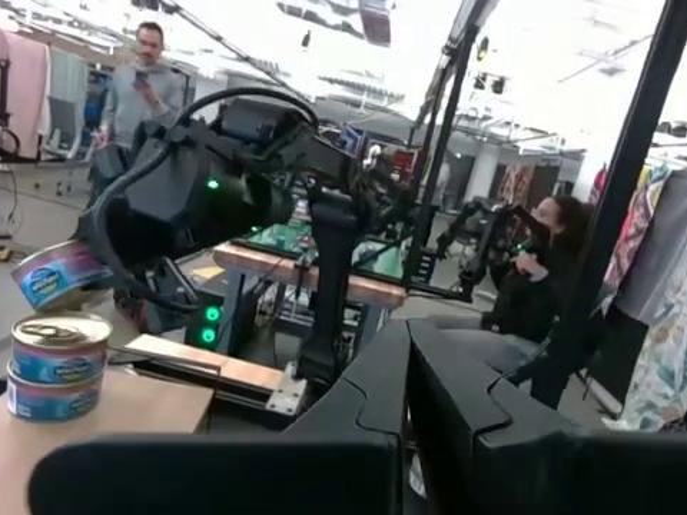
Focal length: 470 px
Compared to the surface at column 191, row 195, how much farther from the lens is the surface at column 19, row 258? Roughly is fine. Don't use digits.
three hundred six centimetres
I'd like the distance from the camera to the surface at column 520, row 165. Roughly is fine. Don't use digits.
four hundred fifty-six centimetres
Need depth of the surface at column 249, row 225 from the camera. Roughly is fine. Don't use digits.
forty-one centimetres
Say which is more distant from the camera: the surface at column 42, row 29 or the surface at column 318, row 354.
the surface at column 42, row 29
Say the depth of the surface at column 631, row 374. Roughly is fine. Don't use digits.
three hundred twenty-one centimetres
Taking depth into account, what's the distance between the surface at column 191, row 195 and the surface at column 249, row 225? Roughly is fine. Don't use digits.
seven centimetres
